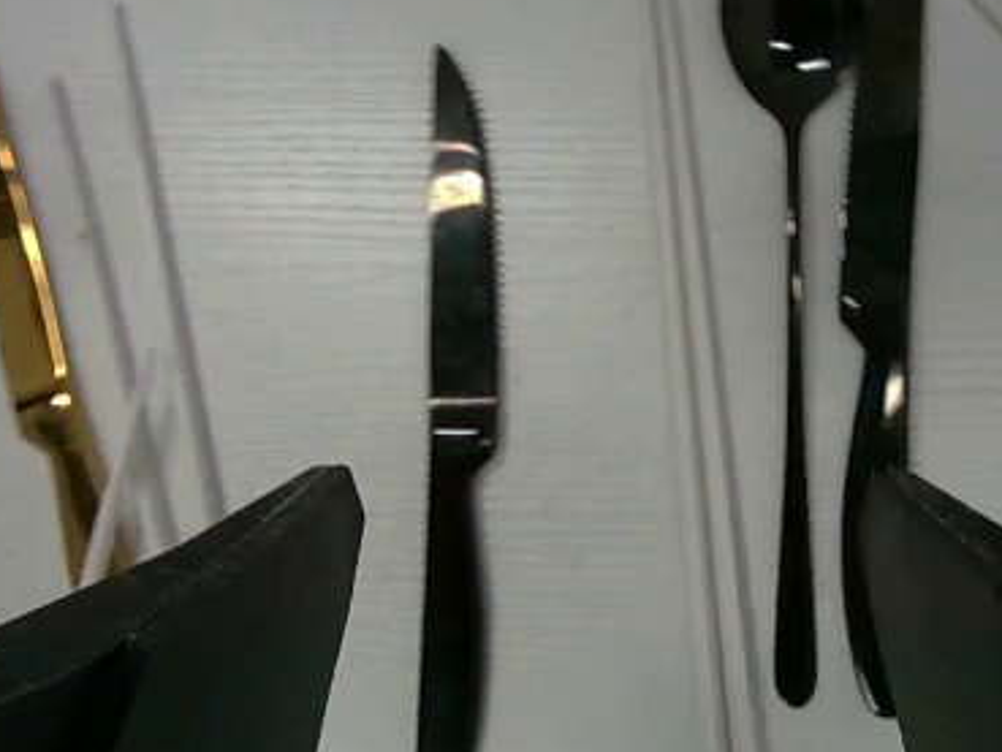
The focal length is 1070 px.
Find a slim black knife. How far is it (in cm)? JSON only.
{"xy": [889, 90], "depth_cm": 28.4}
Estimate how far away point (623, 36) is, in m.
0.299
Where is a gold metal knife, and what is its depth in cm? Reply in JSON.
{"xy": [50, 408], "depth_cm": 31.0}
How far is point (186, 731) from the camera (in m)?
0.092
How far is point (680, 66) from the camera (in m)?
0.296
